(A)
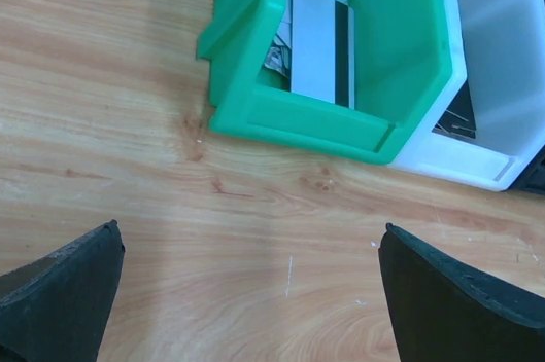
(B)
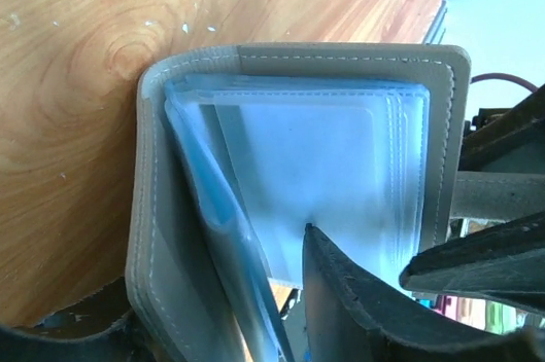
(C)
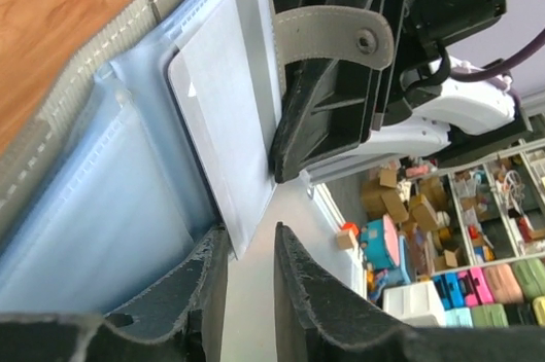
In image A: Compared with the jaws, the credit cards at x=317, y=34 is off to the right.
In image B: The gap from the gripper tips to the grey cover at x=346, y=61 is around 6 cm.
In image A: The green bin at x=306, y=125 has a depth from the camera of 24 cm.
